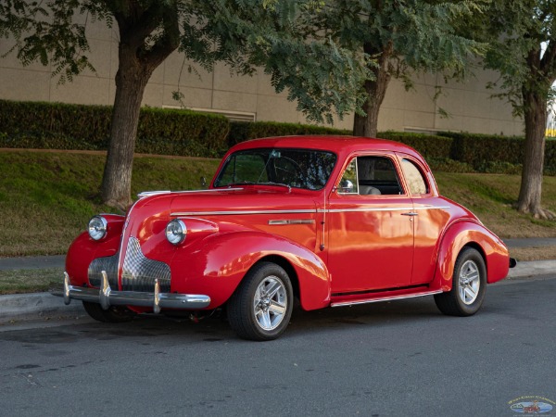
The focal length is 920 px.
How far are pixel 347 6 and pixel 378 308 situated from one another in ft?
16.6

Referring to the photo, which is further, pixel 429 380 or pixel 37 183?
pixel 37 183

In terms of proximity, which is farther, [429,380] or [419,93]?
[419,93]

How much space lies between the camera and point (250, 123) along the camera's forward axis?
862 inches

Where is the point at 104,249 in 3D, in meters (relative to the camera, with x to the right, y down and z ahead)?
(-1.55, 0.37, 8.24)

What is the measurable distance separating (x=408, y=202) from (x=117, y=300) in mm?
3410

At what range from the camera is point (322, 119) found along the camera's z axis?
11.9 meters

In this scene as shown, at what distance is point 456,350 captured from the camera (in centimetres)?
804

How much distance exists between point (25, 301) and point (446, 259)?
4.33 meters

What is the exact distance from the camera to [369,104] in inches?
622

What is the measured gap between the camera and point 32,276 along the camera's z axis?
1049 centimetres

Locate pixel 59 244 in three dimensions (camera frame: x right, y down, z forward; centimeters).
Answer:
(-320, 52, 1355)

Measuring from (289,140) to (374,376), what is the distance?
3290 millimetres

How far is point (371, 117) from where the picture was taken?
15.9m

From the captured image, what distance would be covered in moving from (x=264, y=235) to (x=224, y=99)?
1572 cm

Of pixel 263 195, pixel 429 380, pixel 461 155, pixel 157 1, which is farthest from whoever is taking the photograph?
pixel 461 155

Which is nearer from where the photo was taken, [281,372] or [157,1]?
[281,372]

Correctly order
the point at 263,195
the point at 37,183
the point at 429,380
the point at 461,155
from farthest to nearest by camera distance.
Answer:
1. the point at 461,155
2. the point at 37,183
3. the point at 263,195
4. the point at 429,380

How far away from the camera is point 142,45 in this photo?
15484mm

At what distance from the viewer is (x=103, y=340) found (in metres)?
8.02

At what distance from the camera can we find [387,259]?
9.31m

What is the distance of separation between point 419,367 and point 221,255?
1.84 m

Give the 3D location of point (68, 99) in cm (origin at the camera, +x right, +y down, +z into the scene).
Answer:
(-468, -243, 2058)
